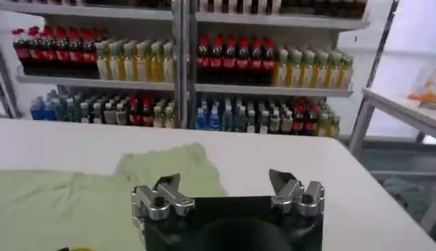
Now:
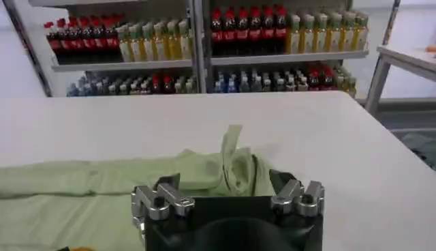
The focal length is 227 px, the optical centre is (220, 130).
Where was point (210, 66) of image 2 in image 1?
[193, 92]
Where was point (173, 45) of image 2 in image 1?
[155, 67]
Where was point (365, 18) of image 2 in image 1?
[350, 59]
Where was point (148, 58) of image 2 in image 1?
[127, 77]
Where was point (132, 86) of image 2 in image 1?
[107, 105]
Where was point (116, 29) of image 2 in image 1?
[95, 44]
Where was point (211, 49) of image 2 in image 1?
[196, 75]
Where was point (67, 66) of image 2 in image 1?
[34, 77]
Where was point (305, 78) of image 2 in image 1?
[290, 112]
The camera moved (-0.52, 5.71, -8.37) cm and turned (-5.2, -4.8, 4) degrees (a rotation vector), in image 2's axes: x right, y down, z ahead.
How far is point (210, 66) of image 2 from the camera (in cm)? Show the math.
In image 1: (193, 92)
Lens distortion: small
With the camera's turn undone = (193, 92) rotated by (5.2, 4.8, -4) degrees = (208, 72)
Disparity in y = 72 − 66 = 6 px, too small to triangulate
Estimated depth ≈ 132.0 cm
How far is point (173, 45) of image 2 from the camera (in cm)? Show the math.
In image 1: (155, 67)
Lens distortion: small
With the camera's turn undone = (155, 67) rotated by (5.2, 4.8, -4) degrees = (169, 50)
Disparity in y = 50 − 45 = 5 px, too small to triangulate
Estimated depth ≈ 131.6 cm
